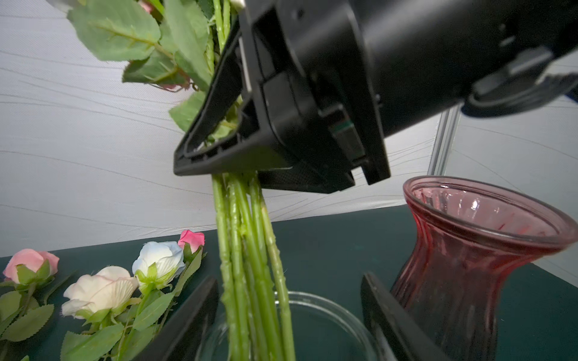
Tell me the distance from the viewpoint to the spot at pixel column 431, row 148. 58.5 centimetres
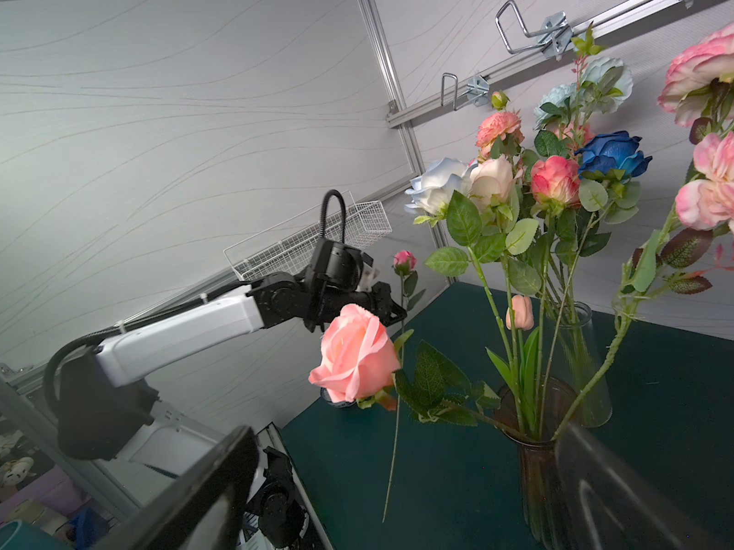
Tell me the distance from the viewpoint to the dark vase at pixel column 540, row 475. 35.2 centimetres
